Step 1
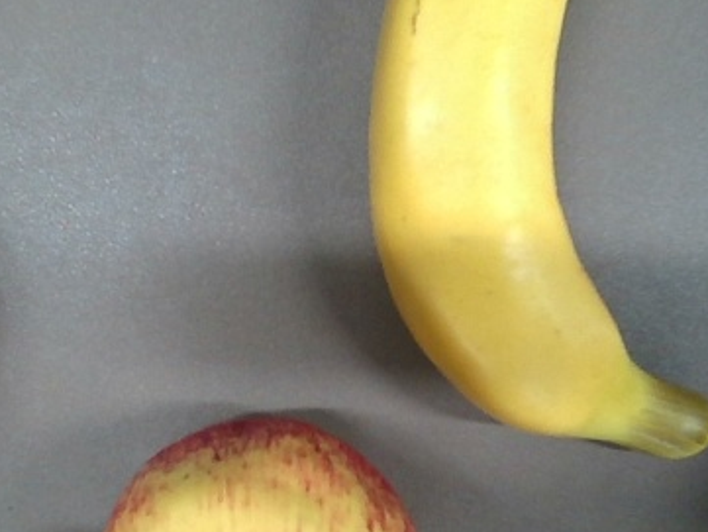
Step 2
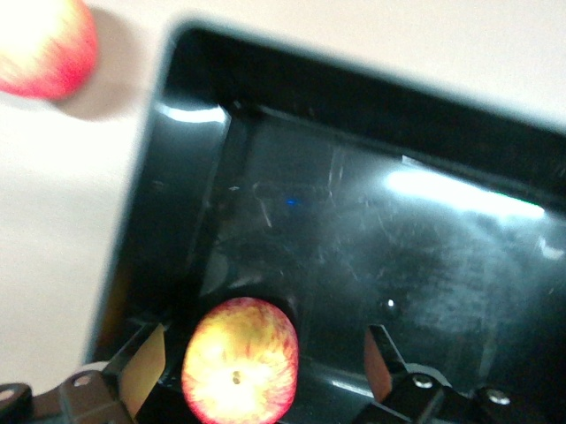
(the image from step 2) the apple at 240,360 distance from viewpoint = 18.9 centimeters
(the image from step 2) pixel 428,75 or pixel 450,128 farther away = pixel 428,75
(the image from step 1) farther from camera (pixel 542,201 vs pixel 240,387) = pixel 240,387
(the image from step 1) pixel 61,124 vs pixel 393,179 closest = pixel 393,179
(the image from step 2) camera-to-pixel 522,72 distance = 23.5 centimeters
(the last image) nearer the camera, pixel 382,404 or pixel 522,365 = pixel 382,404
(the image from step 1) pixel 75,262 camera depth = 18.1 centimeters
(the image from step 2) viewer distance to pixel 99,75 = 24.7 centimeters
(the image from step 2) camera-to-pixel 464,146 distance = 19.5 centimeters
